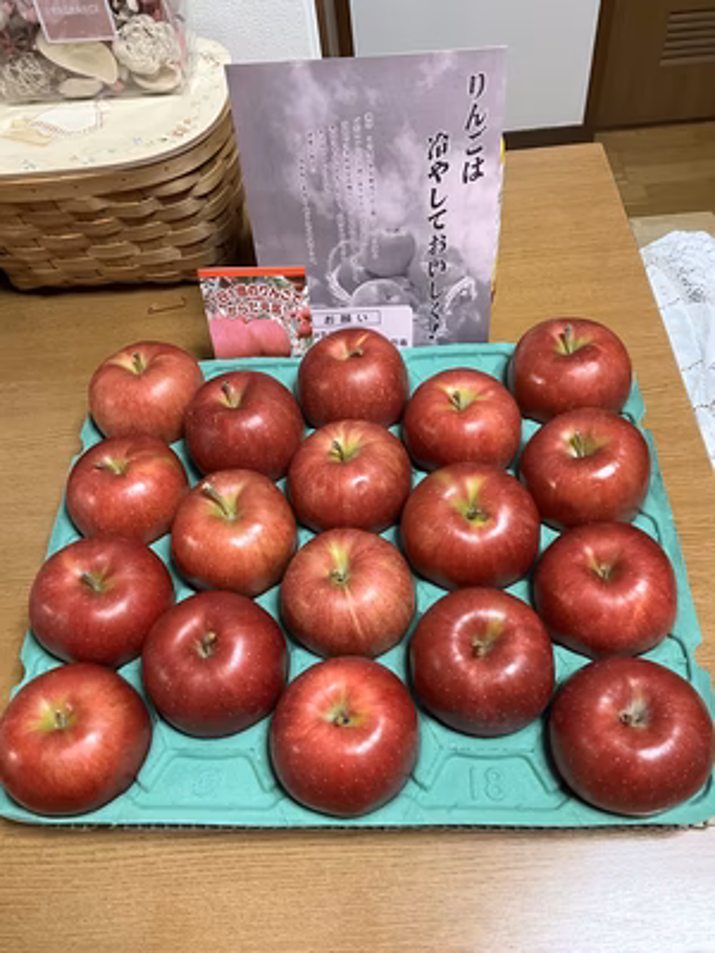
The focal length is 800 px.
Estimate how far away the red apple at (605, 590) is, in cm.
50.5
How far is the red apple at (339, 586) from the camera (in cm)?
51.9
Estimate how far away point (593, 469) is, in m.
0.527
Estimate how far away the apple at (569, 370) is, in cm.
60.7
